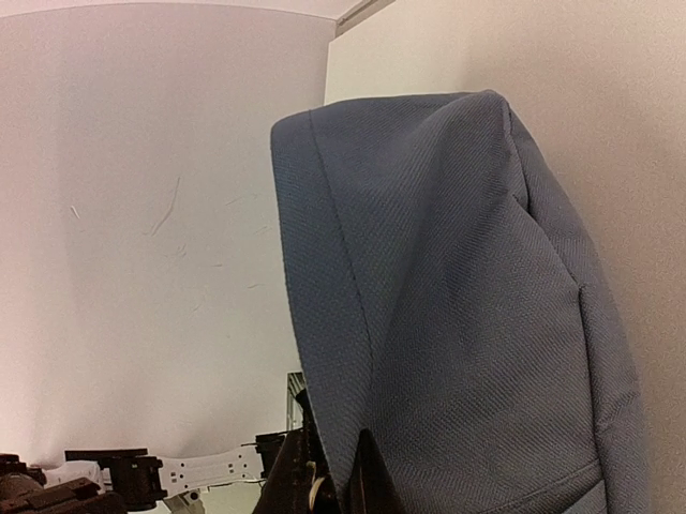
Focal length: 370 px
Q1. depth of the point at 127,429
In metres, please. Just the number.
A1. 0.704

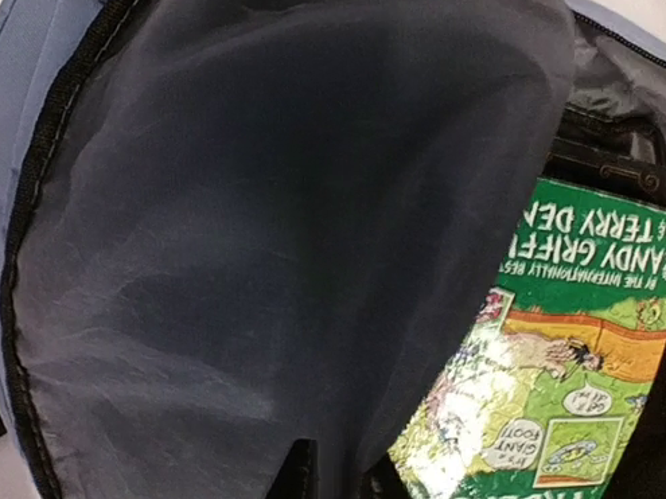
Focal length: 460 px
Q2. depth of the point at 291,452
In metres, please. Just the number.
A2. 0.087

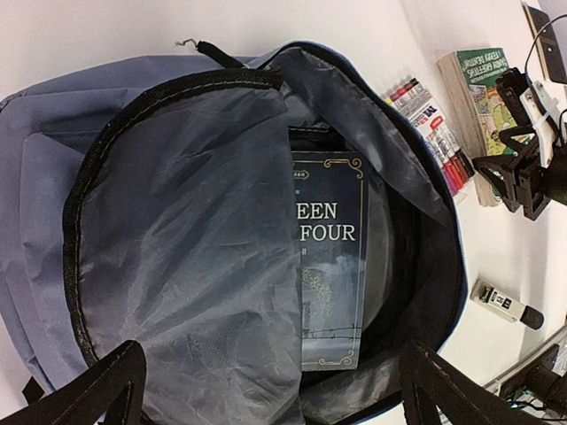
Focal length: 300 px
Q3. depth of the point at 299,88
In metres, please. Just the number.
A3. 0.245

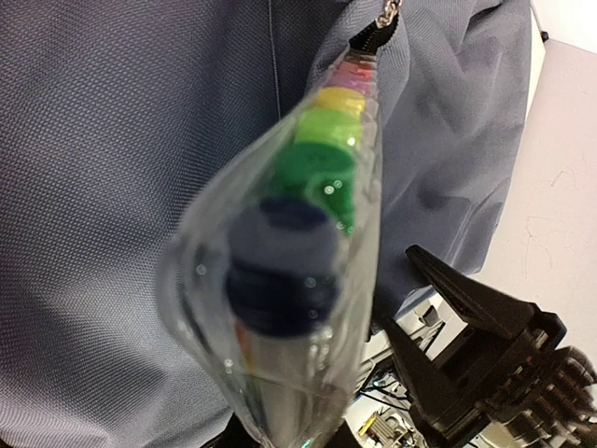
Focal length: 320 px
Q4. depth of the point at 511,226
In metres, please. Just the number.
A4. 0.594

